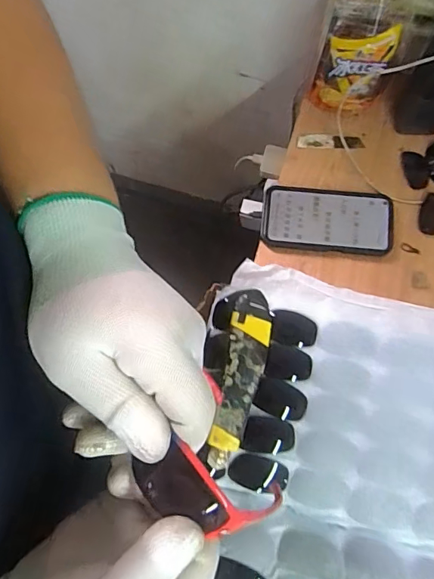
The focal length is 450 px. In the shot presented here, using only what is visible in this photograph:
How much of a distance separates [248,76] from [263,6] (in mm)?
164

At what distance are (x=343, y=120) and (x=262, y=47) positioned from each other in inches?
7.48

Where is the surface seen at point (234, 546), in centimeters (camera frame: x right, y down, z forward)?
(1.5, 23.3, 40.3)

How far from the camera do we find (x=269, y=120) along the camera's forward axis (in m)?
0.835

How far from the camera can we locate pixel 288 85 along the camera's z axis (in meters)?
0.754

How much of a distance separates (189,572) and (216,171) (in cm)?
86.8

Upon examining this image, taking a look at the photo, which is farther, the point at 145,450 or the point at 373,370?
the point at 373,370

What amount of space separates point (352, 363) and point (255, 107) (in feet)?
1.863

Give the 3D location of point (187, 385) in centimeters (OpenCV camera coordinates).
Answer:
(-1.3, 4.3, 20.0)

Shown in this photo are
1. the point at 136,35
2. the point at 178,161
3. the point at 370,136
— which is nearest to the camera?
the point at 370,136

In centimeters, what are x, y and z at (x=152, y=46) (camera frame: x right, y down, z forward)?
(-11.0, -41.5, 76.0)

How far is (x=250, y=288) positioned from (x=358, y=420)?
6.50 inches

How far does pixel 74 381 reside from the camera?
204 mm

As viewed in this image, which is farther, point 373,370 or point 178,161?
point 178,161

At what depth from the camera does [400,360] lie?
42.9 centimetres

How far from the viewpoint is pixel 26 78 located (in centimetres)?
25.3

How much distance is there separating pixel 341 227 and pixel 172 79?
47.4 cm

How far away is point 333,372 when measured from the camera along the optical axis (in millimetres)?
436

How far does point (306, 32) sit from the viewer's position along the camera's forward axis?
62.7cm

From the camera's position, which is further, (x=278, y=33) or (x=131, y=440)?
(x=278, y=33)

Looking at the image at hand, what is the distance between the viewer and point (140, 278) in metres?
0.221

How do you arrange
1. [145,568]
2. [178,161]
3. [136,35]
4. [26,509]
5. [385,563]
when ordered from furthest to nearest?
1. [178,161]
2. [136,35]
3. [385,563]
4. [26,509]
5. [145,568]

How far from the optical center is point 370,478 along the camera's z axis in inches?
16.33
